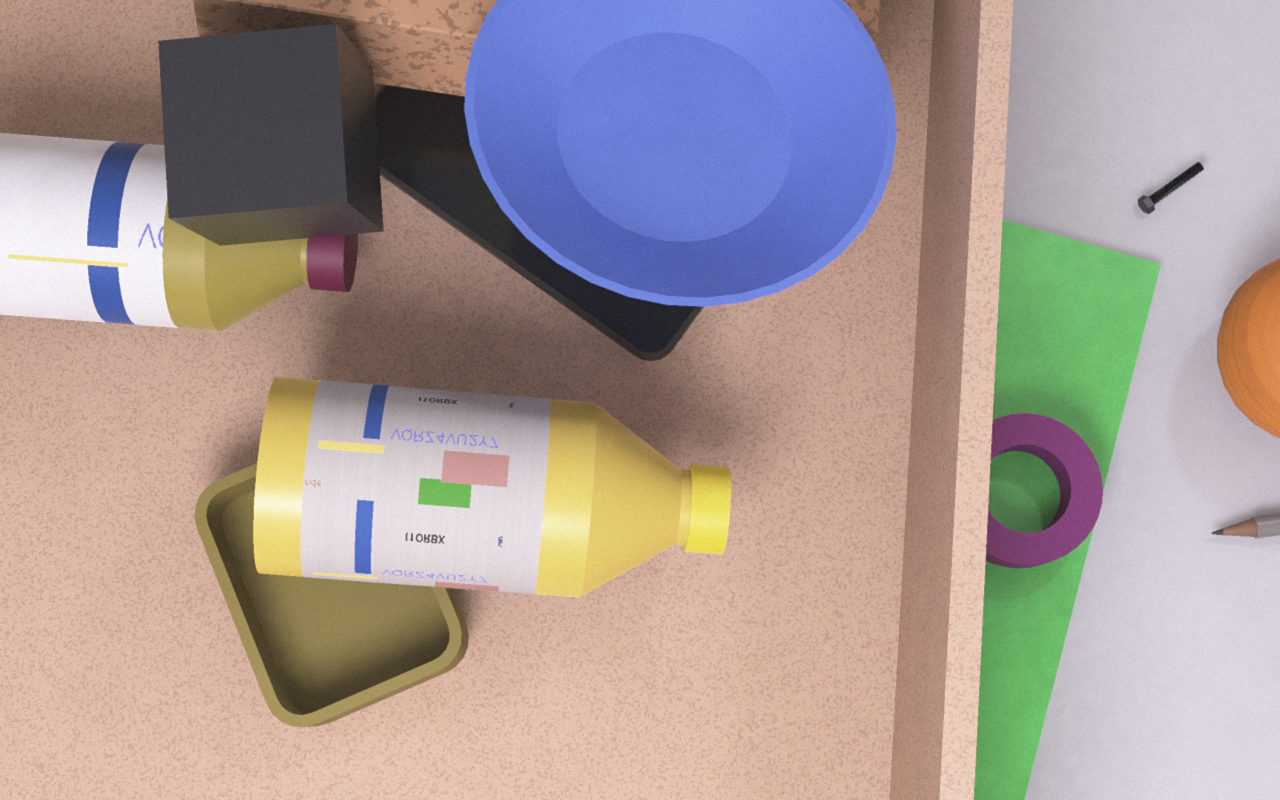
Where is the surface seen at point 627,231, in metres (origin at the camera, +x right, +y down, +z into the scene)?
(-0.004, -0.054, 0.624)

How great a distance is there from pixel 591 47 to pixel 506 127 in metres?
0.048

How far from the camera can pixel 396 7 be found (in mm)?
647

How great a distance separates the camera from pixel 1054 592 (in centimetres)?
71.1

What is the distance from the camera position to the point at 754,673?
2.309ft

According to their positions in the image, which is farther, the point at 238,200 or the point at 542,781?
the point at 542,781

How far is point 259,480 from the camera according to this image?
2.036ft

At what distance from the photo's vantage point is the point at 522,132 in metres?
0.625

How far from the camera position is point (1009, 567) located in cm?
71.1

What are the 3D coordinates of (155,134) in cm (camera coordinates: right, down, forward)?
(-18.3, -10.1, 73.5)

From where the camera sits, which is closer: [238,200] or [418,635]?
[238,200]

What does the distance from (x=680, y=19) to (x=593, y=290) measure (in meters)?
0.113

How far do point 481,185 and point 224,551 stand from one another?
0.537ft

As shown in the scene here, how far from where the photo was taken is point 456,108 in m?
0.728

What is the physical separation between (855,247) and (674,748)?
0.197 metres

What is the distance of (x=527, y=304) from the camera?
72.5cm
